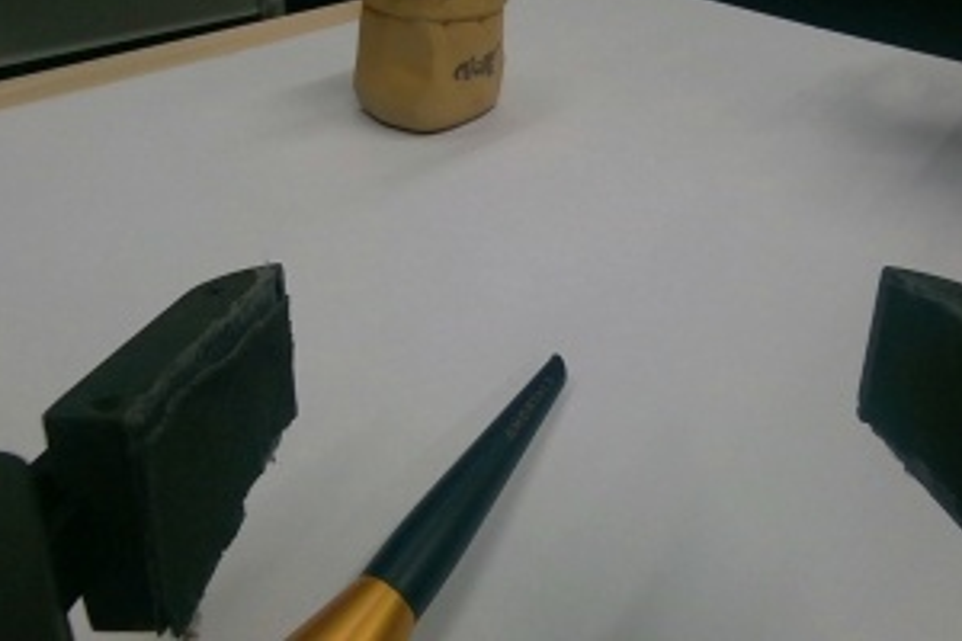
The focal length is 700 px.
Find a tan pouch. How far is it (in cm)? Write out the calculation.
Position in the image: (428, 46)
Opposite edges: (362, 38), (503, 44)
Apparent size = sqrt((503 - 362)**2 + (44 - 38)**2) = 141 px
Actual size ~ 7.4 cm
Depth = focal length * actual size / apparent size = 700 * 7.4 / 141 = 36.7 cm
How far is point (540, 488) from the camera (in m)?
0.197
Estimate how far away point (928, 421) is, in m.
0.085
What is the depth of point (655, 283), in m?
0.282
